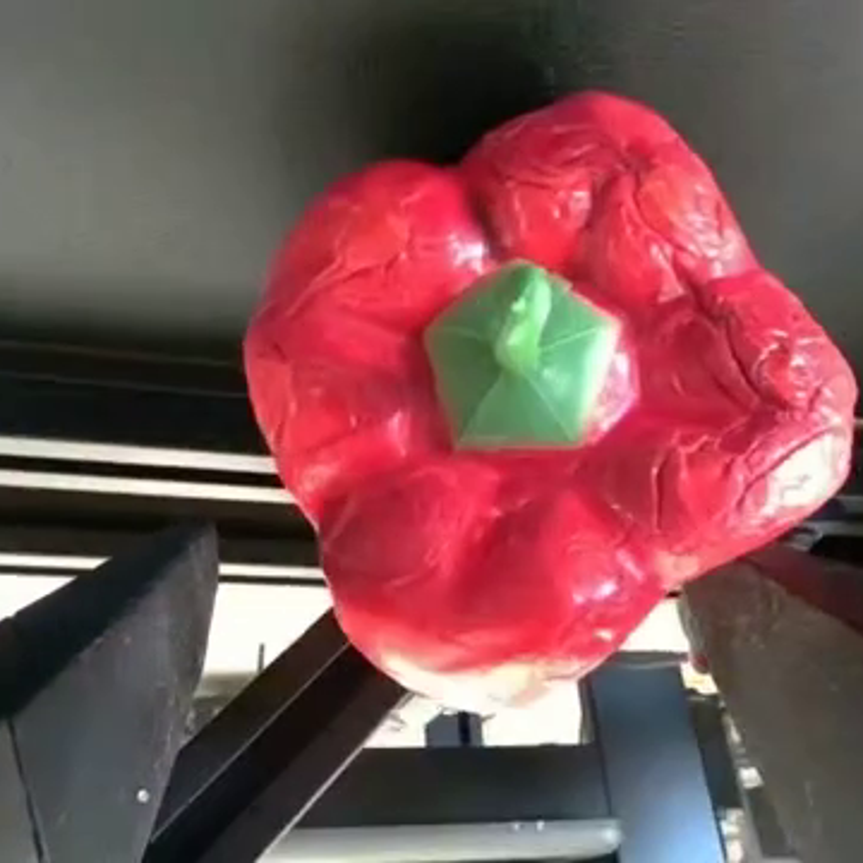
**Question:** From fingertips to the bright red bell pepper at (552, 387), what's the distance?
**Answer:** Estimated at 3.9 cm.

